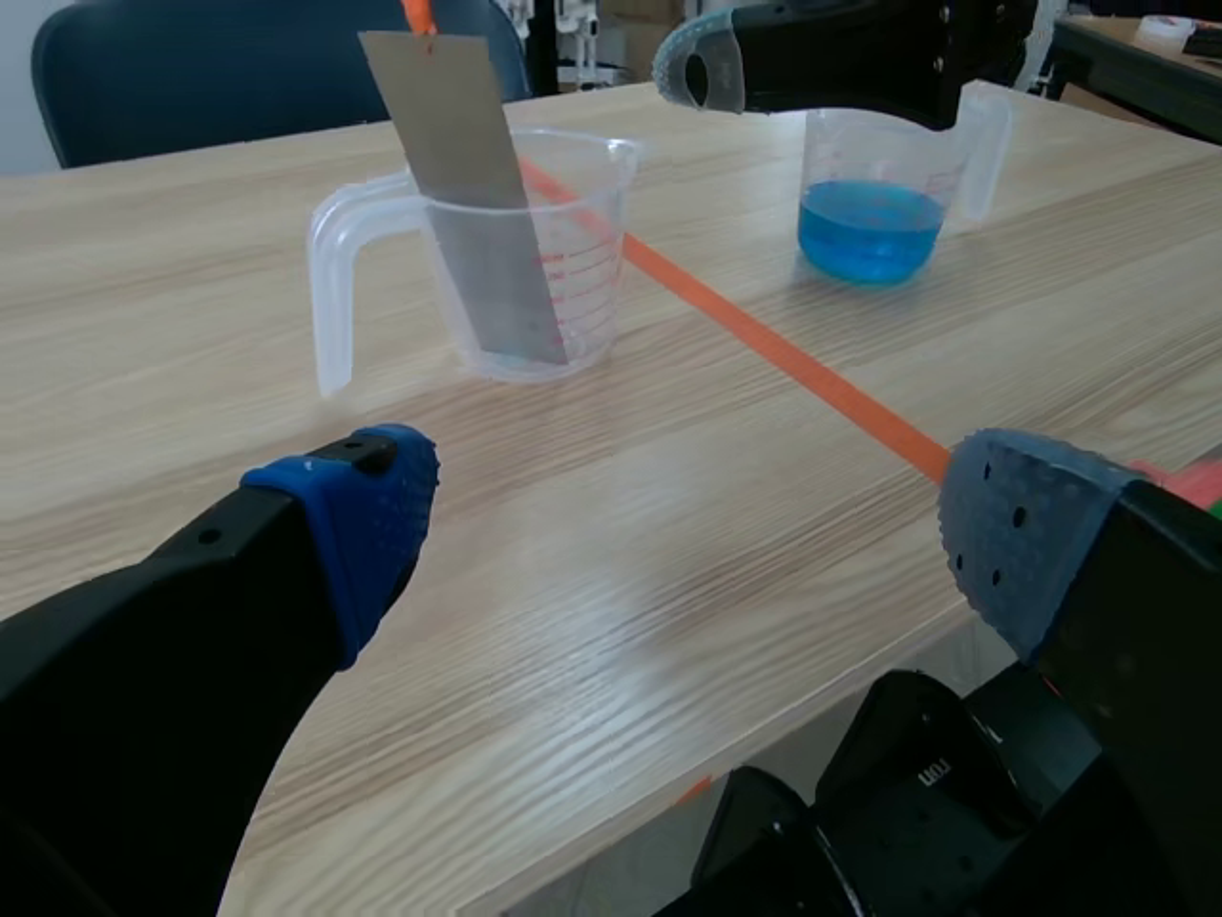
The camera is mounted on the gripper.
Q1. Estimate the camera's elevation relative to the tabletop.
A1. It's 19.2 cm up.

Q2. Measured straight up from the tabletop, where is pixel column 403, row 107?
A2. Its height is 11.9 cm.

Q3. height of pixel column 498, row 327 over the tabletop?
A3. Its height is 3.5 cm.

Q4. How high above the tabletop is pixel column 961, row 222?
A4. Its height is 0.0 cm.

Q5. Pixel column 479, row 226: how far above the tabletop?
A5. Its height is 8.0 cm.

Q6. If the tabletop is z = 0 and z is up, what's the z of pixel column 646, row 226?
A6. It's 0.0 cm up.

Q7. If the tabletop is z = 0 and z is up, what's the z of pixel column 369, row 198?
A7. It's 8.1 cm up.

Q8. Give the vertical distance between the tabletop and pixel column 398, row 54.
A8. It's 13.7 cm up.

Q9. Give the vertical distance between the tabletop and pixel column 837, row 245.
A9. It's 2.2 cm up.

